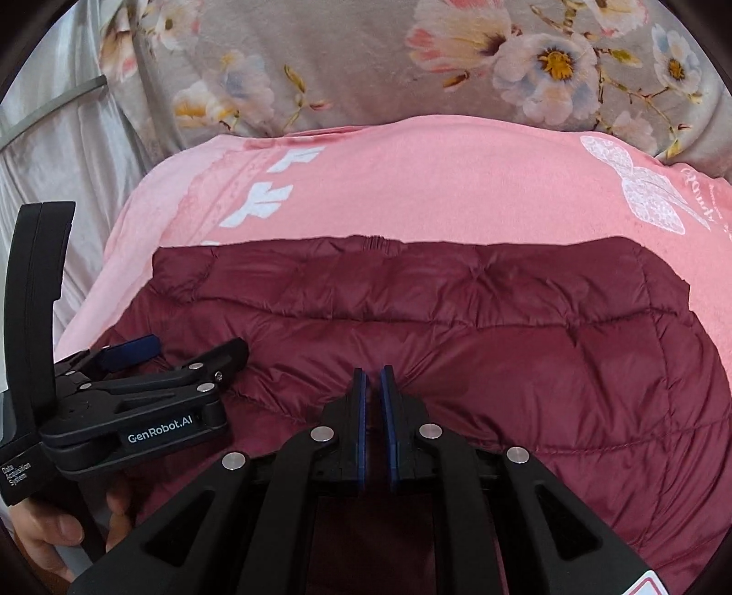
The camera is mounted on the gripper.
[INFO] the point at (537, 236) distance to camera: 8.6 inches.
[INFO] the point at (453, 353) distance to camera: 4.7 inches.
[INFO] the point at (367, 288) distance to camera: 6.2 inches.
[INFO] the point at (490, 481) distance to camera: 2.4 inches.
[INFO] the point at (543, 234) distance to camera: 8.6 inches.
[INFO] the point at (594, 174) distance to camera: 10.5 inches.
